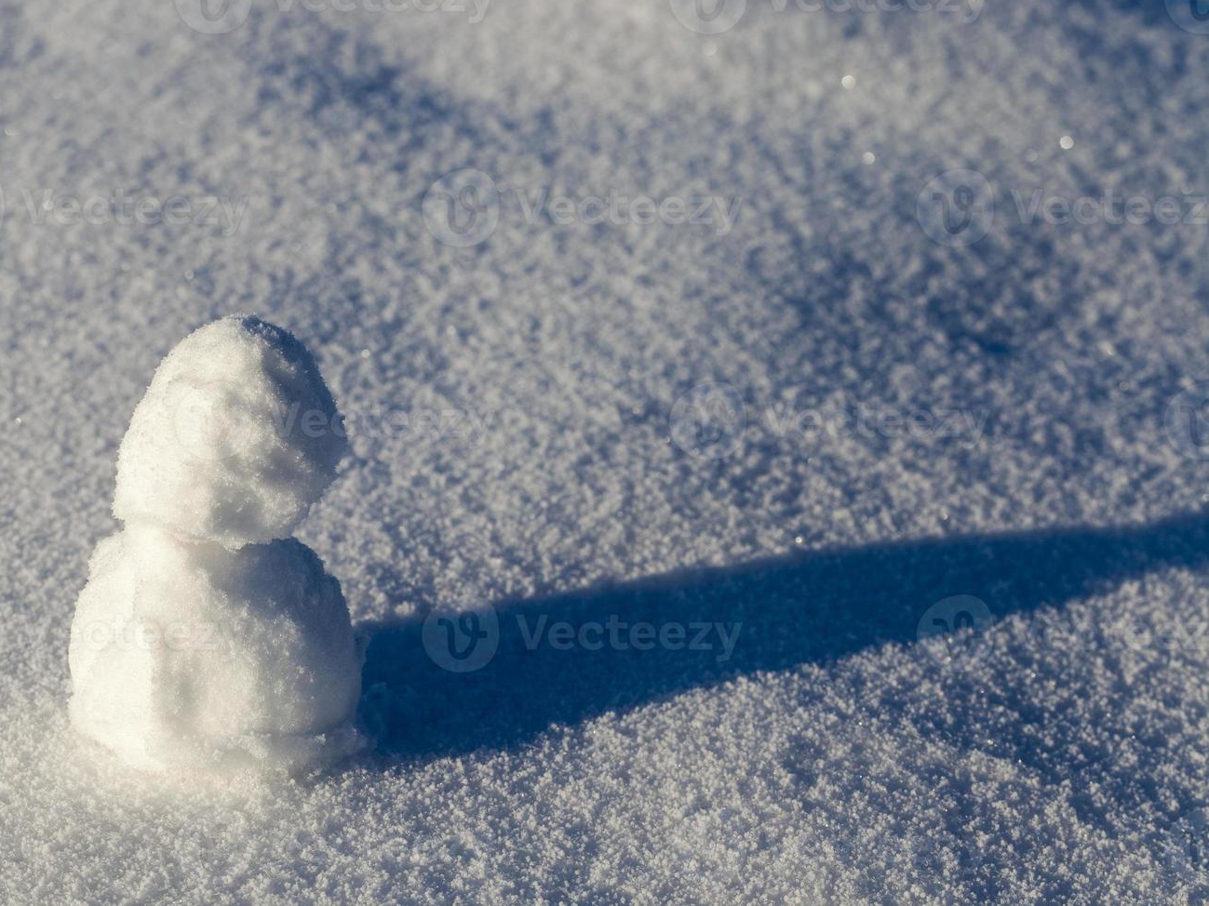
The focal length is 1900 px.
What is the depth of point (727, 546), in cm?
80.8
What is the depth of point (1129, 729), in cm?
74.5
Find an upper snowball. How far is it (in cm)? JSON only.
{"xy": [230, 436], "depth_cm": 62.1}
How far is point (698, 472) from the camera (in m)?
0.847
